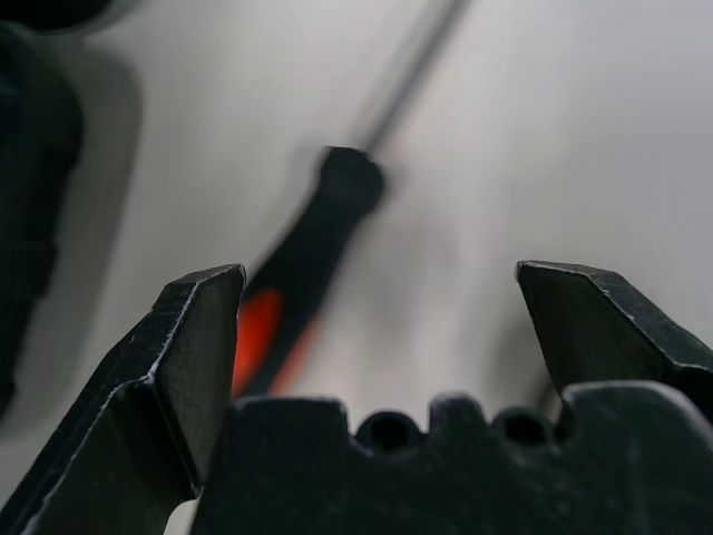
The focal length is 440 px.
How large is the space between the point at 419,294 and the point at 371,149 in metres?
0.04

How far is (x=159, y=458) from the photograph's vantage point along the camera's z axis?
0.205 ft

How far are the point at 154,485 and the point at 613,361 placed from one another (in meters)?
0.07

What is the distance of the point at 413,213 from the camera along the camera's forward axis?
12.5 cm

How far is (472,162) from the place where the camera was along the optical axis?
12.5cm

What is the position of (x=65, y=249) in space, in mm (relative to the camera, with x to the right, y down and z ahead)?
(-88, -5, 134)

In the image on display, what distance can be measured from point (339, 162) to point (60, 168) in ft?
0.28

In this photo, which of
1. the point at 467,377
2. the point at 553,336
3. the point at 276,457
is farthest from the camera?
the point at 467,377

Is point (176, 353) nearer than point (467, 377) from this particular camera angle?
Yes

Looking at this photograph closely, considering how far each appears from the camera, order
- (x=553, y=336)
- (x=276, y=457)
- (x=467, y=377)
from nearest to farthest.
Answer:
1. (x=276, y=457)
2. (x=553, y=336)
3. (x=467, y=377)

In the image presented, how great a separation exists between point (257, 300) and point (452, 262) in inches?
2.16

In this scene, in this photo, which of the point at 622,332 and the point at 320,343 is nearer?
the point at 622,332

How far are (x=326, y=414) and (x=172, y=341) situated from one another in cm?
2.6

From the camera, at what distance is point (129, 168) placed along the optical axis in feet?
0.45

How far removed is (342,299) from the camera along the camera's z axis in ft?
0.40

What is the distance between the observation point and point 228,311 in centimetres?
9.7

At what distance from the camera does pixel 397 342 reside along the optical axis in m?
0.12

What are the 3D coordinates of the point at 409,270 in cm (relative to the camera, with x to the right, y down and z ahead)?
(1.6, 0.1, 12.3)

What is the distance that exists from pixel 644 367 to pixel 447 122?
8.7 centimetres

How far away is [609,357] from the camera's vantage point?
7.1 cm

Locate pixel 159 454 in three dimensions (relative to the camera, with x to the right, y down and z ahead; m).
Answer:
(-0.027, 0.027, 0.062)

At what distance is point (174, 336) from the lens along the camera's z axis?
0.212 ft
